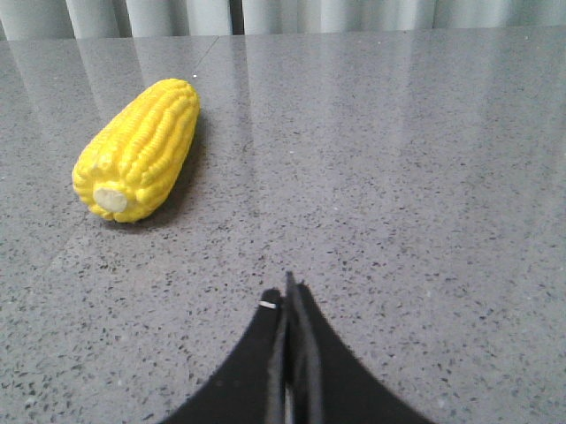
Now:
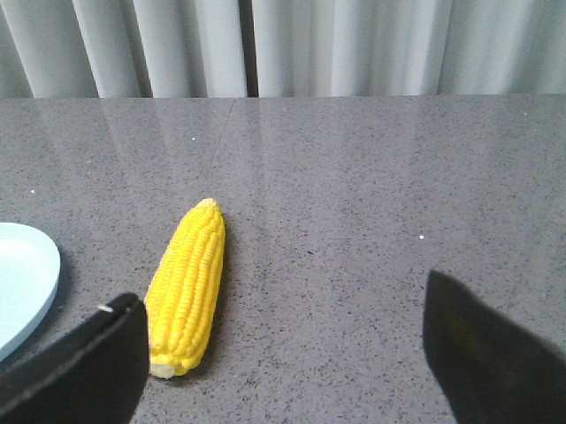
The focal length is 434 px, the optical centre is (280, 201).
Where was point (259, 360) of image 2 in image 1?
[234, 211]
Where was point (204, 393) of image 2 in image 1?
[165, 238]
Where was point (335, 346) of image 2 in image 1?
[324, 199]
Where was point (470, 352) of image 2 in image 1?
on the gripper
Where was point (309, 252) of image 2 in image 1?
[296, 132]
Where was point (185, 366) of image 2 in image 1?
[140, 198]
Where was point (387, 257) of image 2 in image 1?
[384, 133]
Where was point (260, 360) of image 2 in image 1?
[235, 211]
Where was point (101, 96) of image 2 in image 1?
[77, 37]
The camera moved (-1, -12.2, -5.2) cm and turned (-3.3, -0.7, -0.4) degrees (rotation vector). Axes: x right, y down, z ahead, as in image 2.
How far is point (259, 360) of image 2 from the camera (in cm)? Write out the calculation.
Same point in image 1: (234, 211)
Lens distortion: small
Corrected for the turn = (234, 211) rotated by (3.3, 0.7, 0.4) degrees = (239, 186)
Shift in y = 186 - 360 = -174 px
Pixels from centre = 186 - 201 = -15 px
Depth = (focal length · move down - pixels from centre · move ahead) / shift = (434 · (-12.2) - (-15) · (-5.2)) / (-174) = (-5294.8 - 78) / (-174) = -5372.8 / (-174) = 30.9 cm
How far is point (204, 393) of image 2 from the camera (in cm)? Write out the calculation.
Same point in image 1: (165, 238)
Lens distortion: small
Corrected for the turn = (165, 238) rotated by (3.3, 0.7, 0.4) degrees = (171, 212)
Shift in y = 212 - 393 = -181 px
Pixels from centre = 212 - 201 = 11 px
Depth = (focal length · move down - pixels from centre · move ahead) / shift = (434 · (-12.2) - 11 · (-5.2)) / (-181) = (-5294.8 - (-57.2)) / (-181) = -5237.6 / (-181) = 28.9 cm
